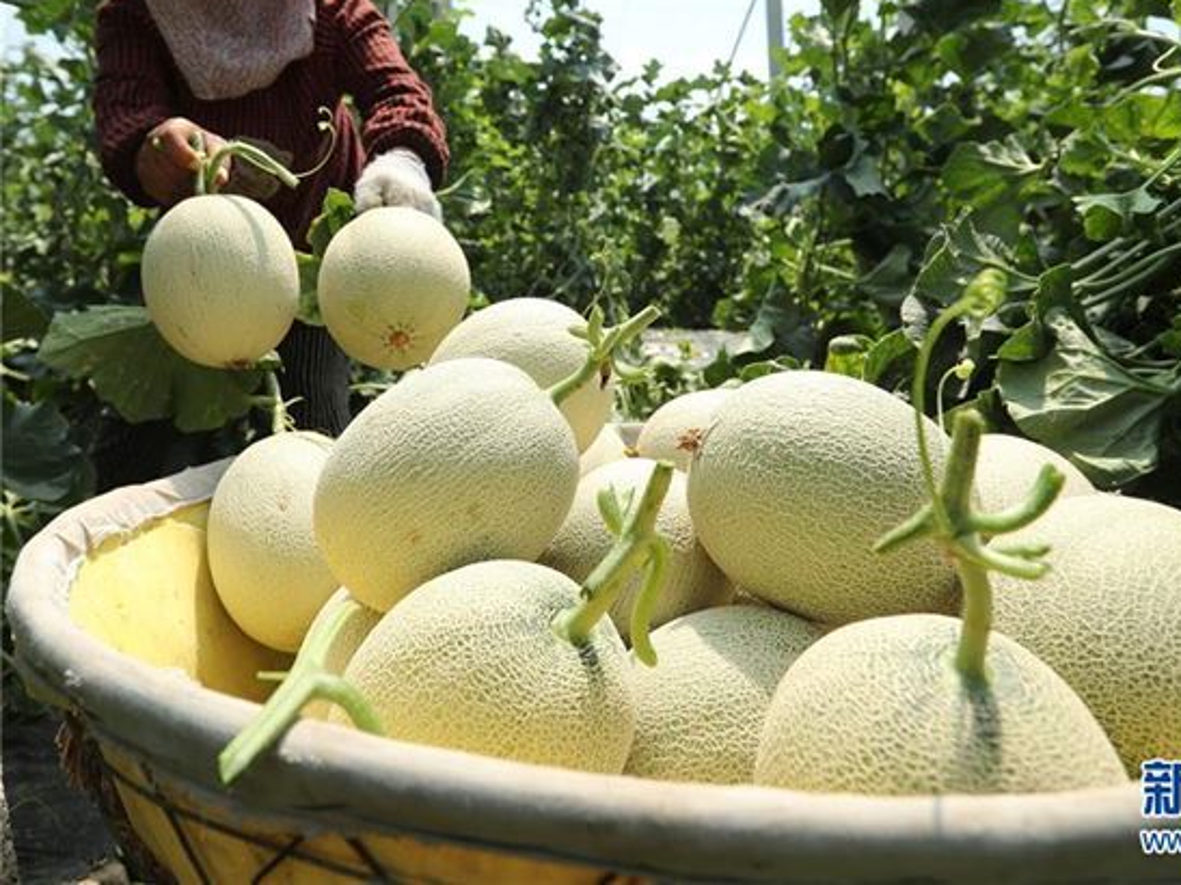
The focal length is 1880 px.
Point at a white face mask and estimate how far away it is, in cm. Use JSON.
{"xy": [227, 16], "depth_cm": 249.7}
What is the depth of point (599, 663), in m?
1.424
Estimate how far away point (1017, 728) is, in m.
1.327
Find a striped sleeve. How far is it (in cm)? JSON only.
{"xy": [381, 76], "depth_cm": 255.1}
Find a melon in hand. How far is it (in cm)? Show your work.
Location: (391, 286)
Edges: (372, 365), (413, 210)
Size in the image = sqrt((413 - 372)^2 + (365 - 210)^2) = 160 px
Actual size ≈ 17.4 cm
Depth = focal length * actual size / size in the image = 1880 * 17.4 / 160 = 204.4 cm
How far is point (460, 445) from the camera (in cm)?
155.4
